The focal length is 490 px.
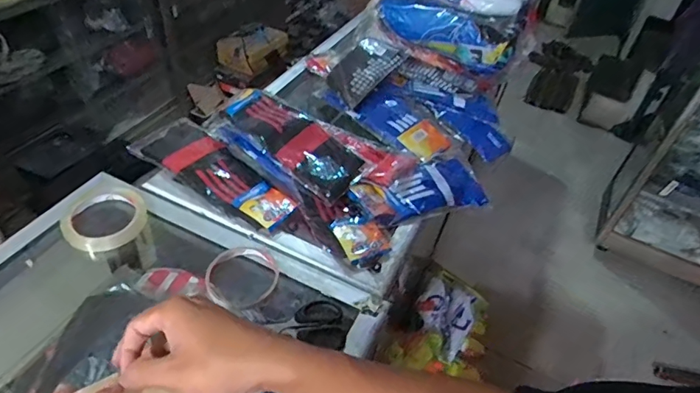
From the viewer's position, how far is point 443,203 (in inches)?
29.01

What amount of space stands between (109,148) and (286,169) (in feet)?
4.515

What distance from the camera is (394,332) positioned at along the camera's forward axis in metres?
1.374

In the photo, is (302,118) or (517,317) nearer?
(302,118)

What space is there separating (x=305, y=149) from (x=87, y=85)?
166.6cm

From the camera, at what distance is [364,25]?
41.23 inches

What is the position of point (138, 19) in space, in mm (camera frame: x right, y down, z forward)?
(-905, -757, 2064)

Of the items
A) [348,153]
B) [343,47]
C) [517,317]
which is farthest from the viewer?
[517,317]

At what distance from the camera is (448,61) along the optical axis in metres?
0.977

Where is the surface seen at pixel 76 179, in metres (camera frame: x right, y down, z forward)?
(-1.000, -0.063, 1.764)

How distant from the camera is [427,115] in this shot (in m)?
0.871

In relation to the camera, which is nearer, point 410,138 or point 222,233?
point 222,233

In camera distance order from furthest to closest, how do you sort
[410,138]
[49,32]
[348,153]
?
[49,32] > [410,138] > [348,153]

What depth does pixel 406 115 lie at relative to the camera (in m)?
0.844

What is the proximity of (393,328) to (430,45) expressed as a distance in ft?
2.601

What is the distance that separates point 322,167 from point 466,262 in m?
1.487

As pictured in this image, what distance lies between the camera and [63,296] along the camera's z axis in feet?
5.769

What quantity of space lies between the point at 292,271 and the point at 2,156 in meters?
1.538

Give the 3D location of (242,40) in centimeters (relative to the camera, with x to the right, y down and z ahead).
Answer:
(-54.6, -79.2, 245.3)

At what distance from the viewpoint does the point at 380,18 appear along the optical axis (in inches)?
38.31

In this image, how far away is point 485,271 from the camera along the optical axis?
205.5cm

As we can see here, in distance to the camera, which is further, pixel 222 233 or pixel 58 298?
pixel 58 298

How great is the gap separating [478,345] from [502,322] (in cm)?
62.4
